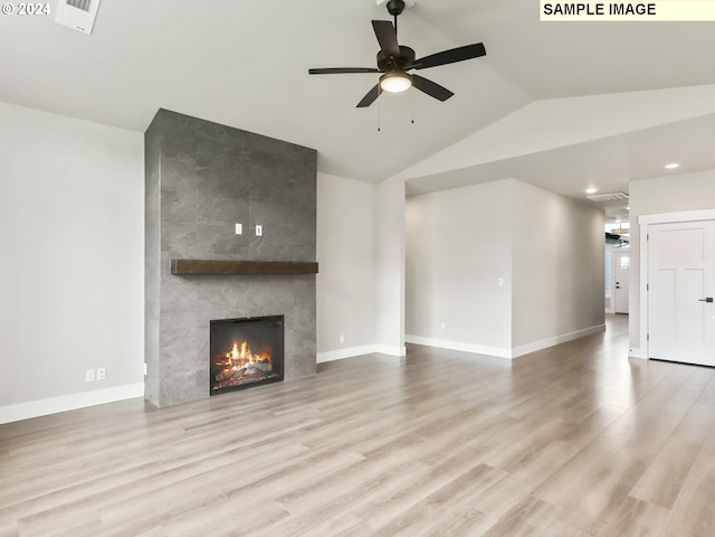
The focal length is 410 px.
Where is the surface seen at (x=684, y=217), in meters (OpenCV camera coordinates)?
(4.72, -0.73, 5.86)

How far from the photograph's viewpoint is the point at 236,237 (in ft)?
14.8

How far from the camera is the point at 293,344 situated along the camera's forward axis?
5.05m

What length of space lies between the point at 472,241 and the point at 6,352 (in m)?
6.05

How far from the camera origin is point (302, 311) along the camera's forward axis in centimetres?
517

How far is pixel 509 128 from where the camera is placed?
517cm

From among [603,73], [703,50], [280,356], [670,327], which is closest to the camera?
[703,50]

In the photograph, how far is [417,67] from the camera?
283 centimetres

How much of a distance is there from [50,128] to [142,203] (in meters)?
1.01

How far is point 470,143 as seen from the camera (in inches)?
220

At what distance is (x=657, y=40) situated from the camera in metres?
3.25

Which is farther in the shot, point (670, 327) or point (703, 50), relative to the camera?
point (670, 327)

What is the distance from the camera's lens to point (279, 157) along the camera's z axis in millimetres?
4934

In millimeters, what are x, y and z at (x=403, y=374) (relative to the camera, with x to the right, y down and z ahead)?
(602, 1371, 5277)

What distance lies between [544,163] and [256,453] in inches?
194

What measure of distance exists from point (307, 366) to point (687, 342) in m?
5.50

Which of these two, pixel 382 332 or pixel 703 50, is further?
pixel 382 332

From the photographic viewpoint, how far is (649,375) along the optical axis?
5246mm

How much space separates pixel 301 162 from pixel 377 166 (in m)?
1.39

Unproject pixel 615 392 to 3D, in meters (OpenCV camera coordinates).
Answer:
(2.84, 1.36, 4.48)

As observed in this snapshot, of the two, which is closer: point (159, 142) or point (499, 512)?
point (499, 512)

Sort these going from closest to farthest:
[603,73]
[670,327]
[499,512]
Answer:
1. [499,512]
2. [603,73]
3. [670,327]

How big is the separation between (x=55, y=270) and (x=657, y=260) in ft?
25.6
